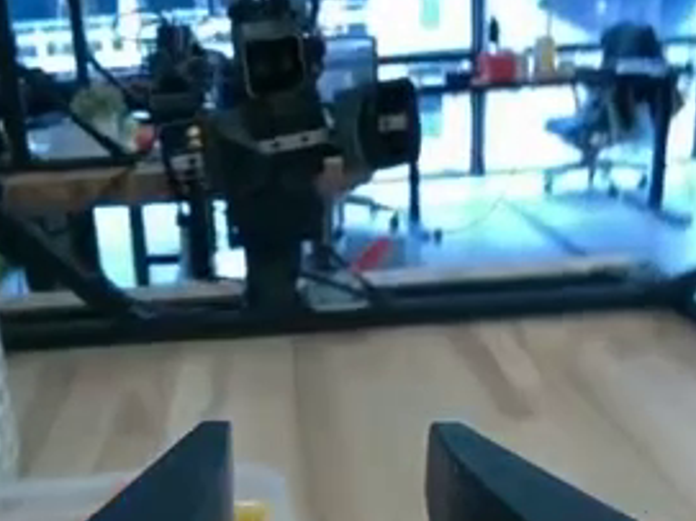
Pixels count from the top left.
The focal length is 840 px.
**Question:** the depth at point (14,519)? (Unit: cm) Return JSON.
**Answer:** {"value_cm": 38.2}

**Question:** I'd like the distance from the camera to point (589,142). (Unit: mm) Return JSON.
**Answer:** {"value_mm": 4947}

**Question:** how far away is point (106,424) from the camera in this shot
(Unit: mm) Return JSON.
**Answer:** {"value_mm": 596}

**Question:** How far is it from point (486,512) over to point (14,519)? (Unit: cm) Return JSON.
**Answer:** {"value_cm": 35.9}

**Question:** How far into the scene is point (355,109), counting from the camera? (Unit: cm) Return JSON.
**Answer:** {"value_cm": 58.6}

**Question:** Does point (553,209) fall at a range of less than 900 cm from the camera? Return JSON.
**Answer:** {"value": true}

